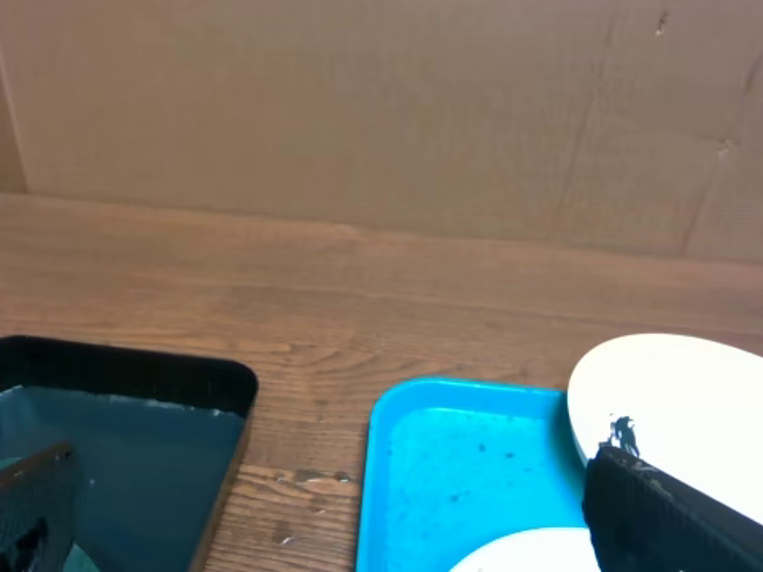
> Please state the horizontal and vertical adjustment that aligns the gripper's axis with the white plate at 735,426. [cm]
25.8 cm to the right, then 15.4 cm down
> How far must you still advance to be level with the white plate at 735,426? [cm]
roughly 18.6 cm
